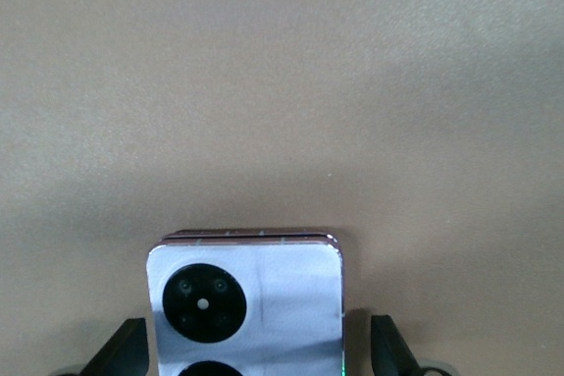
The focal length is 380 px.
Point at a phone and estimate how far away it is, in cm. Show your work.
Position in the image: (246, 300)
Edges: (154, 324), (342, 324)
Span in the image = 342 - 154 = 188 px
Physical span ≈ 6.8 cm
Depth = focal length × physical span / span in the image = 380 × 6.8 / 188 = 13.7 cm
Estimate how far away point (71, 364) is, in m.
0.169
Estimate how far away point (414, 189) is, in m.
0.143
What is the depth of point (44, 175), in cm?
15.5
